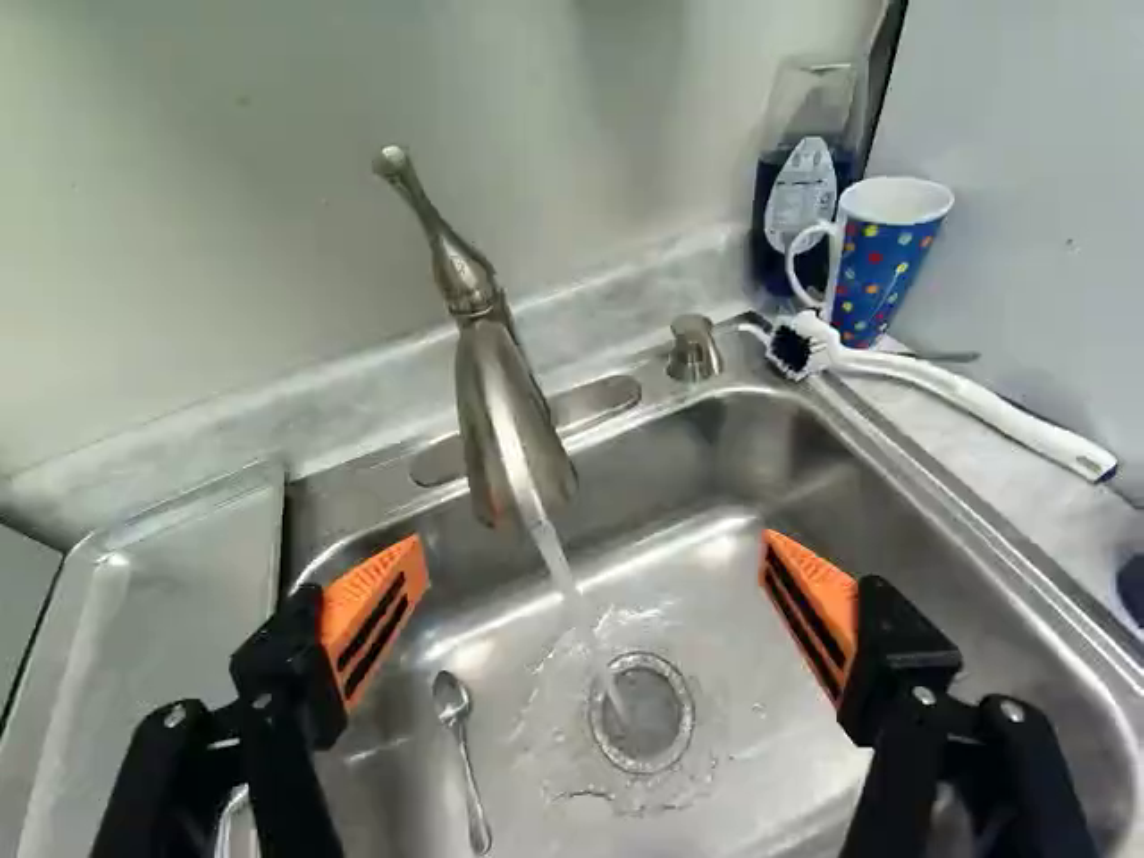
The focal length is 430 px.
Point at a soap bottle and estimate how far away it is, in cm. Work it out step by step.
Position in the image: (815, 106)
Endpoints: (756, 168), (848, 184)
Apparent span = √((848 - 756)² + (184 - 168)²) = 93 px
Actual span ≈ 8.6 cm
Depth = focal length × actual span / apparent span = 430 × 8.6 / 93 = 39.8 cm
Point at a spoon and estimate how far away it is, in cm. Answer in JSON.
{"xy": [451, 696], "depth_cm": 47.8}
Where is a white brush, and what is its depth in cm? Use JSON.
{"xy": [805, 347], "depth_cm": 41.1}
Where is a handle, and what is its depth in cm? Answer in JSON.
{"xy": [1046, 438], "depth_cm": 33.8}
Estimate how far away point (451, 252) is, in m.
0.303
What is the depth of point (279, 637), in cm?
11.4
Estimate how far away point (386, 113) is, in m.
0.320
